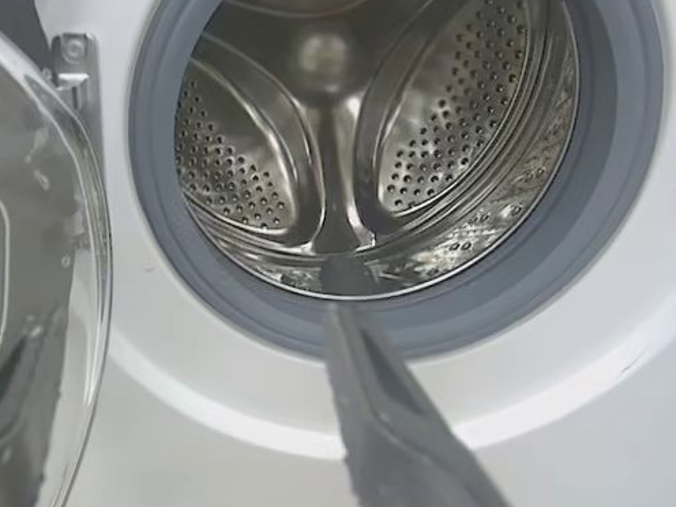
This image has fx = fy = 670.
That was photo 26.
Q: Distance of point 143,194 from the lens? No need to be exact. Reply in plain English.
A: Seen from the camera, point 143,194 lies at a depth of 46 centimetres.
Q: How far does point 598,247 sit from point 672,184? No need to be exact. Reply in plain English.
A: The segment joining point 672,184 and point 598,247 has a length of 6 centimetres.
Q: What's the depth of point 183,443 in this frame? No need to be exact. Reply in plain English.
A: Relative to the camera, point 183,443 sits at a depth of 52 centimetres.
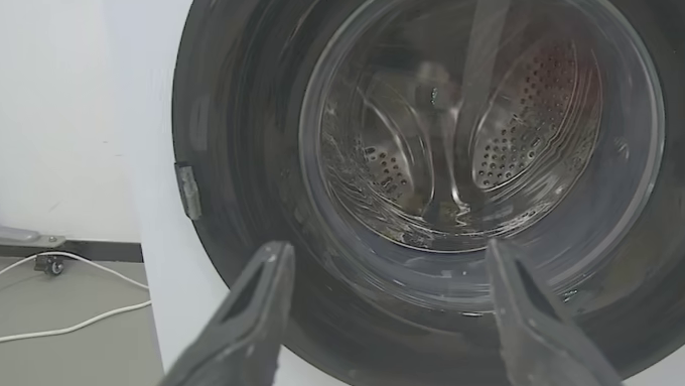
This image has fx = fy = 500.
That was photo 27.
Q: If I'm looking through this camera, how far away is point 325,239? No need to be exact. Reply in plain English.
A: The distance between the lens and point 325,239 is 48 centimetres.
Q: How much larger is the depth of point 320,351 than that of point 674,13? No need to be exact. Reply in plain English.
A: Measured from the camera, point 320,351 sits behind point 674,13 by 14 centimetres.
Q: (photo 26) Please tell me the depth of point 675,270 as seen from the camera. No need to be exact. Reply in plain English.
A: The distance from the camera to point 675,270 is 53 centimetres.
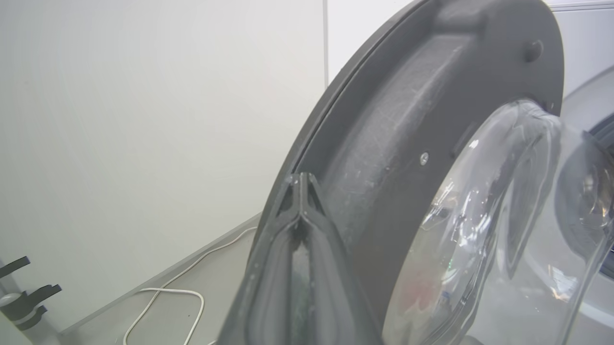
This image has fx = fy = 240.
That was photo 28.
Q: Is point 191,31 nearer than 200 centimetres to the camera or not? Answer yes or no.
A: yes
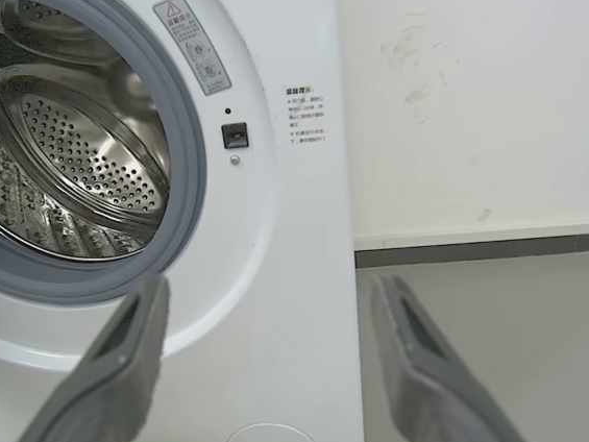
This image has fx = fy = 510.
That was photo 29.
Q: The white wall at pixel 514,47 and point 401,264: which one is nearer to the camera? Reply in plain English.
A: Of the white wall at pixel 514,47 and point 401,264, nearest the camera position is the white wall at pixel 514,47.
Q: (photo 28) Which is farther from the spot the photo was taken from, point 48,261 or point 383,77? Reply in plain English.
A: Between point 48,261 and point 383,77, the object deeper in the scene is point 48,261.
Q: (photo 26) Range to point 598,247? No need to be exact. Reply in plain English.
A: From the lens, point 598,247 is about 52 centimetres away.
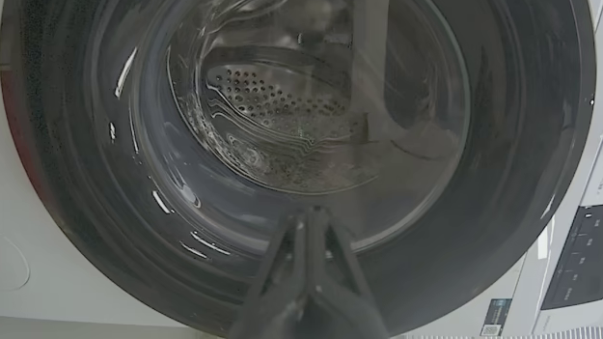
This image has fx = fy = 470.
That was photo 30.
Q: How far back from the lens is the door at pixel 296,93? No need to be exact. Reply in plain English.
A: Looking through the camera, the door at pixel 296,93 is about 50 centimetres away.
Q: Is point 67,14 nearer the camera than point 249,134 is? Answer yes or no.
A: yes
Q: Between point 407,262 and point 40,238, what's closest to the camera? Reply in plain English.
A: Of the two, point 407,262 and point 40,238, the one nearest the camera is point 407,262.
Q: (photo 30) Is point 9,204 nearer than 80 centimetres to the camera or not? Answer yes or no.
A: yes
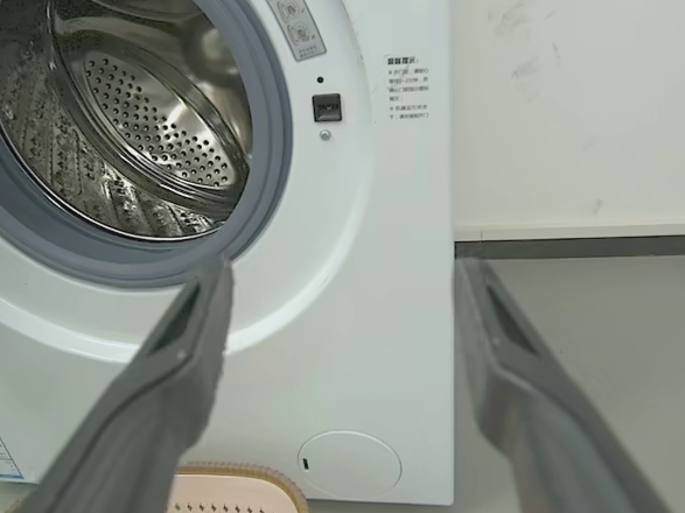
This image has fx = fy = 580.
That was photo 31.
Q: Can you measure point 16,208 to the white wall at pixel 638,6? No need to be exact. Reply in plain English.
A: The distance from point 16,208 to the white wall at pixel 638,6 is 94 centimetres.
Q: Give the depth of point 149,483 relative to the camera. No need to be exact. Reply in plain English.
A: The distance from the camera to point 149,483 comes out to 7 centimetres.
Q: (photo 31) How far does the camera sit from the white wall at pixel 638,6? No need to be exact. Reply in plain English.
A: From the lens, the white wall at pixel 638,6 is about 92 centimetres away.
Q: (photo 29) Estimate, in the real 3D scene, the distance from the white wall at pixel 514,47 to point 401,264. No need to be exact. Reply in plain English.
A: The 3D distance between the white wall at pixel 514,47 and point 401,264 comes to 48 centimetres.
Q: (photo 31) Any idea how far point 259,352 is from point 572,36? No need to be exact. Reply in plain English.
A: The segment joining point 259,352 and point 572,36 has a length of 75 centimetres.
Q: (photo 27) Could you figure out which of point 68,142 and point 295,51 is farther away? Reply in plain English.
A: Of point 68,142 and point 295,51, the more remote from the camera is point 68,142.
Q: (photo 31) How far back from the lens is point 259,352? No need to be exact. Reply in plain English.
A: Point 259,352 lies at roughly 58 centimetres from the camera.
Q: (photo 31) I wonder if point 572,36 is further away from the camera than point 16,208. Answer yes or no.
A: yes
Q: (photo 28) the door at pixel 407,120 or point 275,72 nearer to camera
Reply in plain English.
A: Looking at the door at pixel 407,120 and point 275,72, the camera sits closer to the door at pixel 407,120.
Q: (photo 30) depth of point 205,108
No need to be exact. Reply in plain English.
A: By my estimate, point 205,108 is 52 centimetres from the camera.
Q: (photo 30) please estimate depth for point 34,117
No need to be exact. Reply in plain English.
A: From where the picture was taken, point 34,117 is about 43 centimetres away.
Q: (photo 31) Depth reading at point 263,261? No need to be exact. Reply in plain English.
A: Seen from the camera, point 263,261 lies at a depth of 55 centimetres.
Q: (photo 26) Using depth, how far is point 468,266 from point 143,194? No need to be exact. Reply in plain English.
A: The estimated distance from point 143,194 to point 468,266 is 26 centimetres.
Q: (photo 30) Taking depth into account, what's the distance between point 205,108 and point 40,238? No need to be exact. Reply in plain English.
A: The distance separating point 205,108 and point 40,238 is roughly 26 centimetres.
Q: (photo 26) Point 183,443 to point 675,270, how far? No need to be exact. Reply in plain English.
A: The real-world distance between point 183,443 and point 675,270 is approximately 39 centimetres.
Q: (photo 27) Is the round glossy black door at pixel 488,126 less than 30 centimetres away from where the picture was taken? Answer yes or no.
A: no
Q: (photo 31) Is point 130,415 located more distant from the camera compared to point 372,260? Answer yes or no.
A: no
